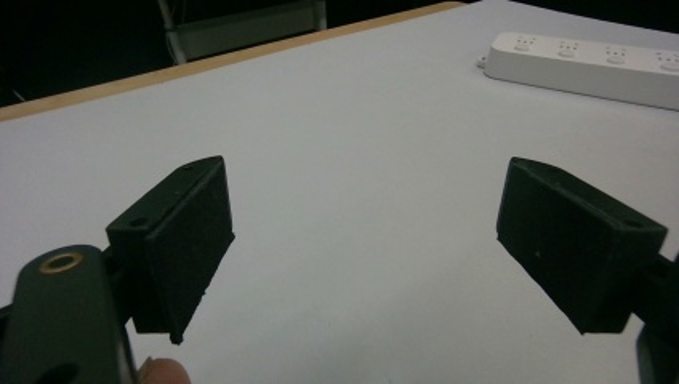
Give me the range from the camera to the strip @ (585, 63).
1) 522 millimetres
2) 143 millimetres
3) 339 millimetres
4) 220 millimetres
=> 3) 339 millimetres
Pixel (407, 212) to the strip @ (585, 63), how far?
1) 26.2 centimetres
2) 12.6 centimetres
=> 1) 26.2 centimetres
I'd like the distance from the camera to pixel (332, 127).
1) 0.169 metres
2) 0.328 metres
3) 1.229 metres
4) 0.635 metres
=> 2) 0.328 metres
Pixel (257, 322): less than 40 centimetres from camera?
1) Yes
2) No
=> 1) Yes
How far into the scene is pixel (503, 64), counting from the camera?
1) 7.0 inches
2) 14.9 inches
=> 2) 14.9 inches
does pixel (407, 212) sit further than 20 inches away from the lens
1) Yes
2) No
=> 2) No
